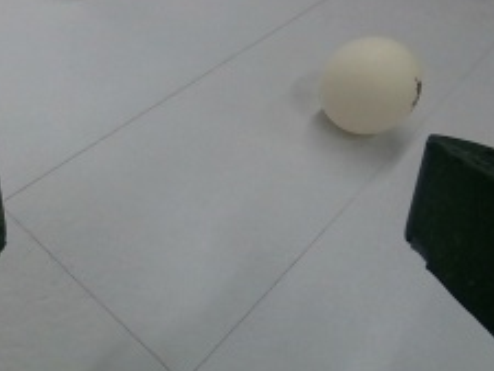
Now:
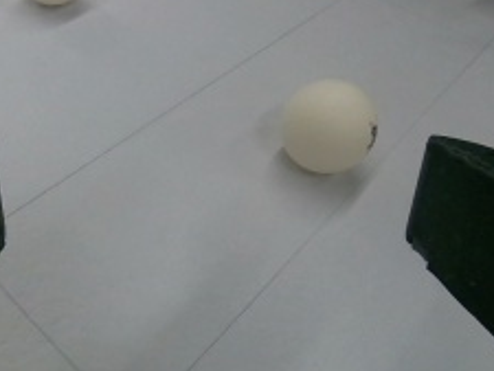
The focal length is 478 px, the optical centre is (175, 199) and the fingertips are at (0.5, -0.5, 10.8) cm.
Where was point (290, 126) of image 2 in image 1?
[330, 87]
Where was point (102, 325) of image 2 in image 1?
[144, 281]
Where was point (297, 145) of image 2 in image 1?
[336, 107]
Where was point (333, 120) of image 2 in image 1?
[375, 78]
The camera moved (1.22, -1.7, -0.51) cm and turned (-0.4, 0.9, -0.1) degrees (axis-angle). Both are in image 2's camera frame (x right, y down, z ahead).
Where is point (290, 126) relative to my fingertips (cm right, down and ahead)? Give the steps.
Match in image 1: (330, 87)
Lens distortion: small
Corrected for the turn = (330, 87) rotated by (0.4, -0.9, 0.1) degrees = (322, 84)
Disparity in y = 84 - 126 = -42 px
Pixels from centre = 84 - 199 = -115 px
Depth = (focal length × move down - pixels from centre × move ahead) / disparity = (478 × (-1.7) - (-115) × (-0.51)) / (-42) = (-812.6 - 58.65) / (-42) = -871.25 / (-42) = 20.7 cm
Right of the camera = (x - centre x) × depth / focal length = (290 - 175) × 20.7 / 478 = 5.0 cm
Down from the camera = (y - centre y) × depth / focal length = (126 - 199) × 20.7 / 478 = -3.2 cm
From the fingertips = (right, down, depth) - fingertips = (5.0, -3.2, 20.7) - (0.5, -0.5, 10.8) = (4.5, -2.7, 9.9) cm
Between the fingers? no
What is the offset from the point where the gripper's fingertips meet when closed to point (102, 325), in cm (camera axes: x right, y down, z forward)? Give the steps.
Match in image 1: (144, 281)
Lens distortion: small
Corrected for the turn = (144, 281) rotated by (0.4, -0.9, 0.1) degrees = (136, 278)
Disparity in y = 278 - 325 = -47 px
Pixels from centre = 278 - 199 = 79 px
Depth = (focal length × move down - pixels from centre × move ahead) / disparity = (478 × (-1.7) - 79 × (-0.51)) / (-47) = (-812.6 - (-40.29)) / (-47) = -772.31 / (-47) = 16.4 cm
Right of the camera = (x - centre x) × depth / focal length = (102 - 175) × 16.4 / 478 = -2.5 cm
Down from the camera = (y - centre y) × depth / focal length = (325 - 199) × 16.4 / 478 = 4.3 cm
From the fingertips = (right, down, depth) - fingertips = (-2.5, 4.3, 16.4) - (0.5, -0.5, 10.8) = (-3.0, 4.8, 5.6) cm
Between the fingers? no
